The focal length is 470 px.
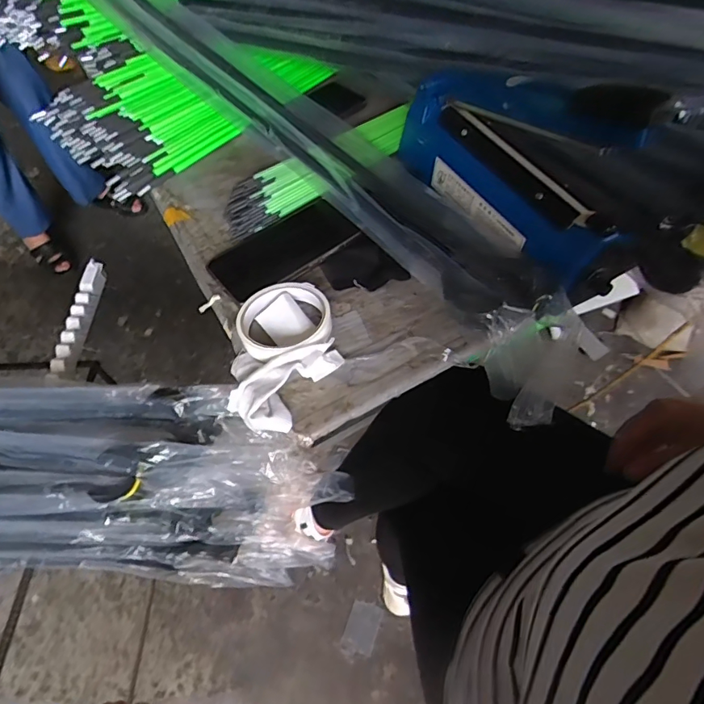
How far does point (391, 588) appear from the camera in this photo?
0.924 m

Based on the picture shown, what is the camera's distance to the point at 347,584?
3.388 feet

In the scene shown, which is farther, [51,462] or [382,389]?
[51,462]

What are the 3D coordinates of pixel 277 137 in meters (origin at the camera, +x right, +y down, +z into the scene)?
(-0.088, -0.253, 0.557)

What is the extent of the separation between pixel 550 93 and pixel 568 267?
14.9 cm

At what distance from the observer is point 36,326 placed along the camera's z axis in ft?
4.583

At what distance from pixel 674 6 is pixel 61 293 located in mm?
1564

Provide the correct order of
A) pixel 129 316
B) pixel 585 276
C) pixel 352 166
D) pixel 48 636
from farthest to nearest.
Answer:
pixel 129 316
pixel 48 636
pixel 352 166
pixel 585 276

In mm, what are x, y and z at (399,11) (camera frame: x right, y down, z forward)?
(58, -419, 581)

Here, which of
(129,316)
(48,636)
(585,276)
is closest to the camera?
(585,276)

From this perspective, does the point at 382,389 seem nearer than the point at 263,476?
Yes

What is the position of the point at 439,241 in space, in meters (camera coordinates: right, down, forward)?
(0.086, -0.108, 0.464)

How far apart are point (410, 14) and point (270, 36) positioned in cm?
20.2

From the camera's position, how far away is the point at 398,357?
43.6cm

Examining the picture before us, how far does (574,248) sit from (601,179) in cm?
11.6

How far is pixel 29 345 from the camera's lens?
4.496 feet

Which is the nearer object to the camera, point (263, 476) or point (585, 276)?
point (585, 276)

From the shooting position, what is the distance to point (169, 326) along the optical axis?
1.312 metres

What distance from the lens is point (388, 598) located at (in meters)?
0.965

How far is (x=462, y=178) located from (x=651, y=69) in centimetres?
19.4

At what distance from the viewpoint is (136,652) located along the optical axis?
0.978 meters

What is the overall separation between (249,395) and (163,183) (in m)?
0.325

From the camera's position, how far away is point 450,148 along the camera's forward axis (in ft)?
1.656
